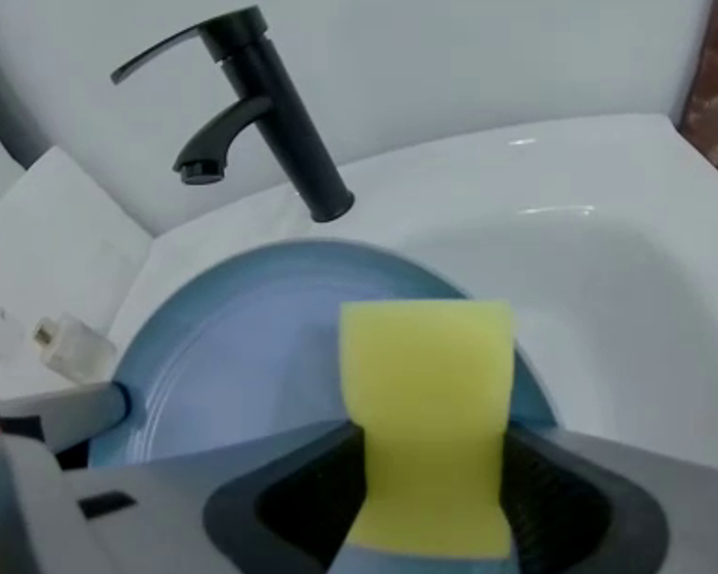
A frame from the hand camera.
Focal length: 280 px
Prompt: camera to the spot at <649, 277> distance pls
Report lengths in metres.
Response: 0.121m

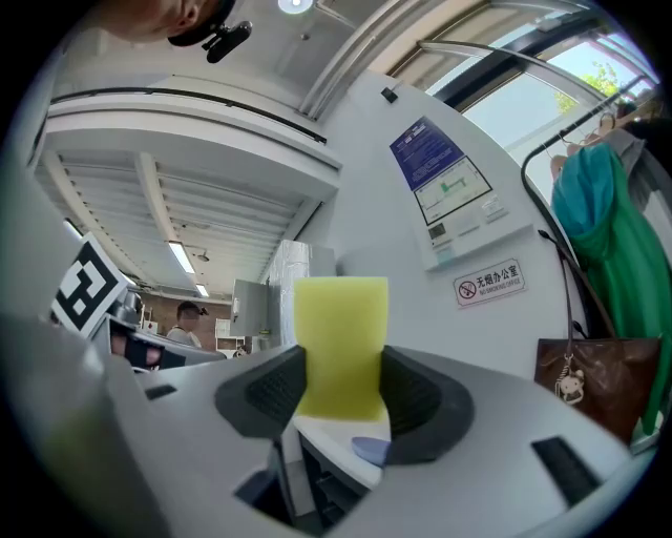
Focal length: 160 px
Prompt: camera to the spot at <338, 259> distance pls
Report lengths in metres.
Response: 1.230m

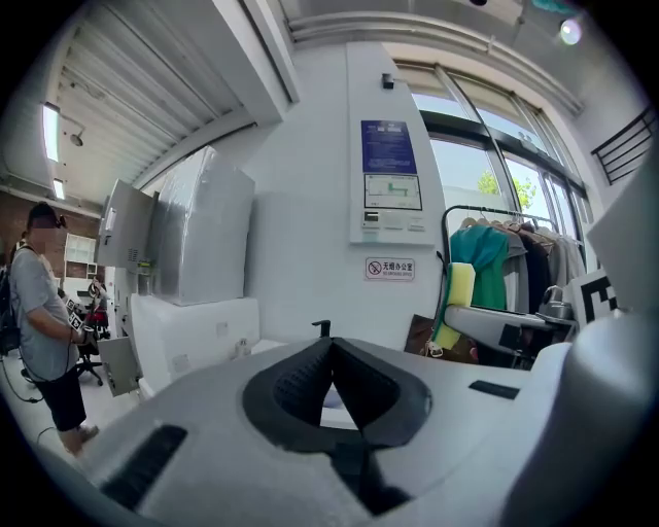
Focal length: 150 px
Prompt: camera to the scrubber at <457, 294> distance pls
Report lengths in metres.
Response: 0.128m

